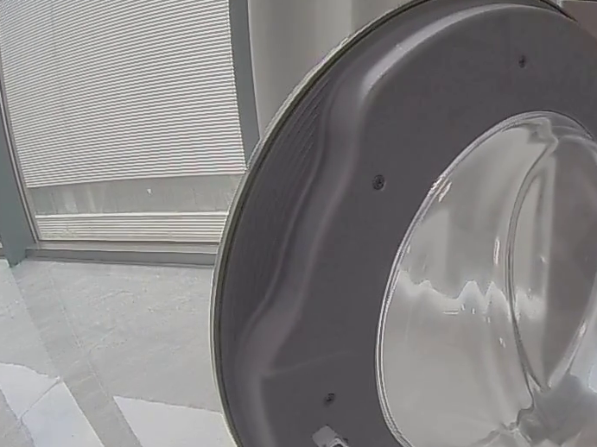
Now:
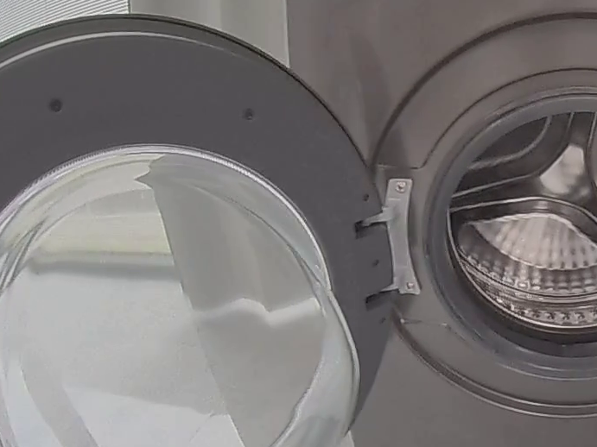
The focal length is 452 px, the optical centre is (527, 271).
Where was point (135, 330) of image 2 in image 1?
hidden
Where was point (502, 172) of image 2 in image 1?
out of view
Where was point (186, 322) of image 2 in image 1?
hidden
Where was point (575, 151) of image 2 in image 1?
out of view
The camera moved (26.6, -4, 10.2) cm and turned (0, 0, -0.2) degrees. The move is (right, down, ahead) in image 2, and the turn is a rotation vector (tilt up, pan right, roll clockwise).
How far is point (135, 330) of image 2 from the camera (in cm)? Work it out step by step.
Same point in image 1: hidden, so can't triangulate
Depth ~ 100.9 cm
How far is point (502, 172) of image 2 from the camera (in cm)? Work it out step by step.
Same point in image 1: out of view, so can't triangulate
Depth ~ 72.3 cm
